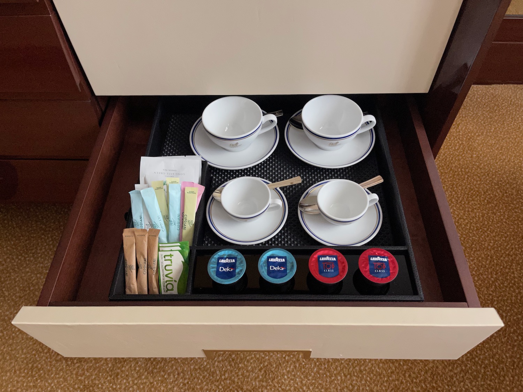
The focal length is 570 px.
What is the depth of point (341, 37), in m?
0.740
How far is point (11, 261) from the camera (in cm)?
108.5
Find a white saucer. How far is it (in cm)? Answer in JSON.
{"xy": [325, 156], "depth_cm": 81.6}
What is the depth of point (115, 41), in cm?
75.4
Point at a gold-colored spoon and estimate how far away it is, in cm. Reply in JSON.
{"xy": [313, 199], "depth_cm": 76.0}
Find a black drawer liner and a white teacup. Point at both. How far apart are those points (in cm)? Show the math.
Black drawer liner: at (292, 231), depth ≈ 75.0 cm
White teacup: at (235, 122), depth ≈ 84.1 cm
Offset in the image plane ≈ 17.5 cm
Depth offset = 84.1 − 75.0 = 9.1 cm
Straight-line distance = √(offset in the image plane² + depth offset²) = √(17.5² + 9.1²) = 19.7 cm
